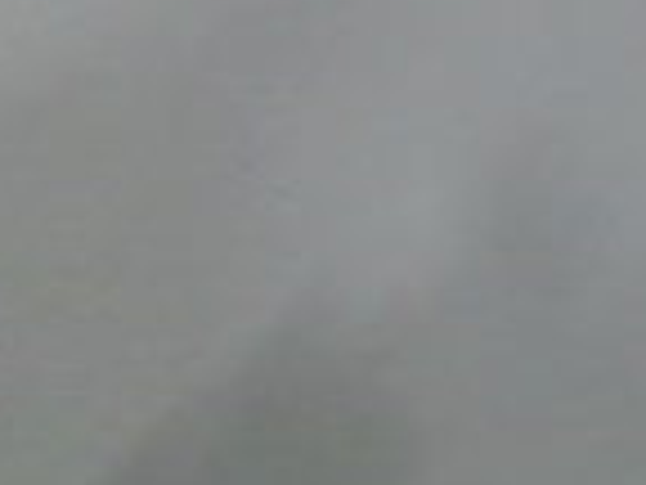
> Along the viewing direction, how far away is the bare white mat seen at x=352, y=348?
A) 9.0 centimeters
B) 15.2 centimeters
B)
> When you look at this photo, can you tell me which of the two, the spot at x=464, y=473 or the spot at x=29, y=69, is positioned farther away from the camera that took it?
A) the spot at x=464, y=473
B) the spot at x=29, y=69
B)
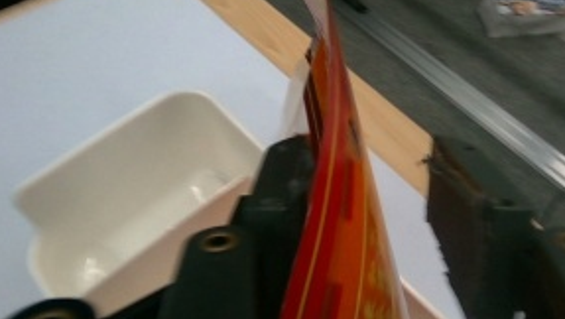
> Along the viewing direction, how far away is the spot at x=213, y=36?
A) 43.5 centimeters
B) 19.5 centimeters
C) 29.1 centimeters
A)
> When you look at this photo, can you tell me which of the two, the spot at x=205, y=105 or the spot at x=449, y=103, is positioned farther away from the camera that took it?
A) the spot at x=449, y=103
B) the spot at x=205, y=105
A)
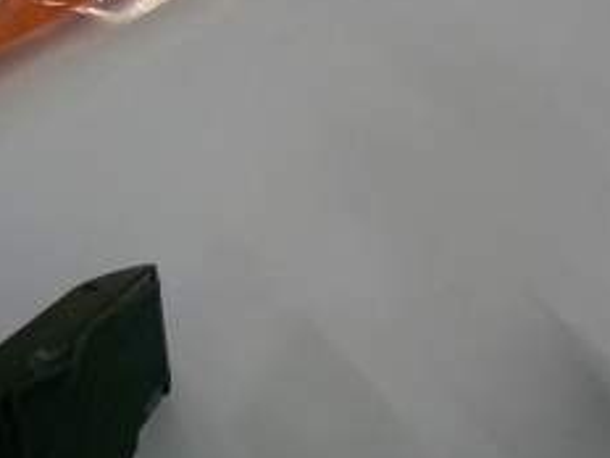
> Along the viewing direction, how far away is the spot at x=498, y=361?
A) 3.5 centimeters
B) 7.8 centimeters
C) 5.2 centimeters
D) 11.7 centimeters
D)
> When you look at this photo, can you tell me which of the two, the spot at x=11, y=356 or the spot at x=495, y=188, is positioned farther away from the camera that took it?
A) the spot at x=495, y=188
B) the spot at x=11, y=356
A)
